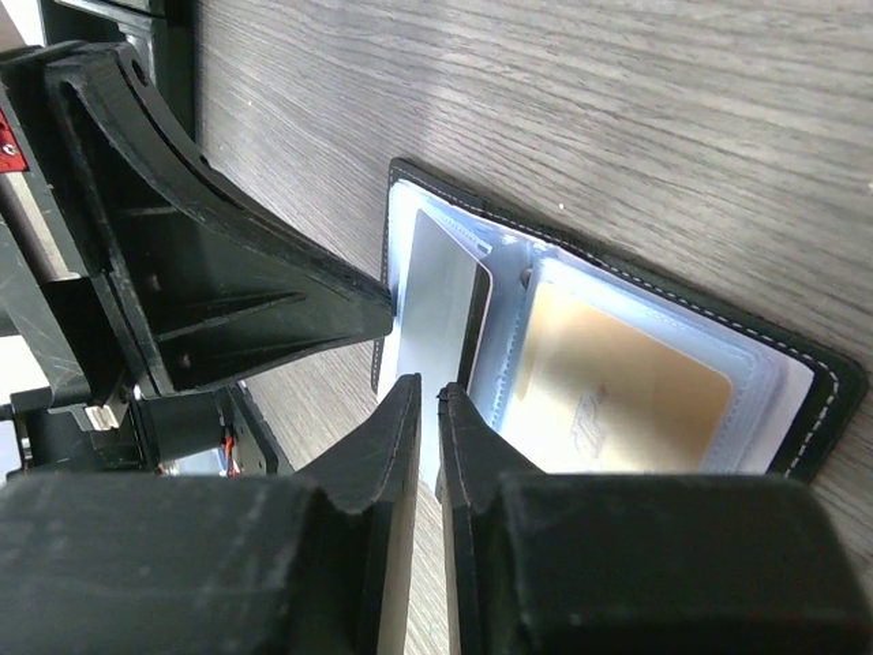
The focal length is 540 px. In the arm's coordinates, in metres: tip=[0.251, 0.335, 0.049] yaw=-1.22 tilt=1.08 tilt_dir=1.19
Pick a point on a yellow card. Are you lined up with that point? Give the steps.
Yellow card: at (607, 399)
Spot straight below the gripper: (490, 375)
Offset right in the picture ≈ 0.038 m
Offset up in the picture ≈ 0.003 m
Picture right, in the arm's axes = (cos(yaw), sin(yaw)) = (cos(-1.22), sin(-1.22)) = (0.344, -0.939)
Picture up, in the arm's axes = (-sin(yaw), cos(yaw)) = (0.939, 0.344)
Move = offset right · picture right + offset up · picture up = 0.038 · (0.344, -0.939) + 0.003 · (0.939, 0.344) = (0.016, -0.035) m
Target = tip + move = (0.251, 0.335) + (0.016, -0.035) = (0.267, 0.300) m
Length of the move = √(0.016² + (-0.035)²) = 0.038 m
Lined up (within 0.02 m)? 0.038 ≥ 0.02, so no
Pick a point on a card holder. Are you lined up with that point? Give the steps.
Card holder: at (614, 369)
Spot straight below the gripper: (490, 375)
Offset right in the picture ≈ 0.039 m
Offset up in the picture ≈ 0.011 m
Picture right, in the arm's axes = (cos(yaw), sin(yaw)) = (cos(-1.22), sin(-1.22)) = (0.344, -0.939)
Picture up, in the arm's axes = (-sin(yaw), cos(yaw)) = (0.939, 0.344)
Move = offset right · picture right + offset up · picture up = 0.039 · (0.344, -0.939) + 0.011 · (0.939, 0.344) = (0.024, -0.033) m
Target = tip + move = (0.251, 0.335) + (0.024, -0.033) = (0.275, 0.302) m
Length of the move = √(0.024² + (-0.033)²) = 0.041 m
Lined up (within 0.02 m)? 0.041 ≥ 0.02, so no
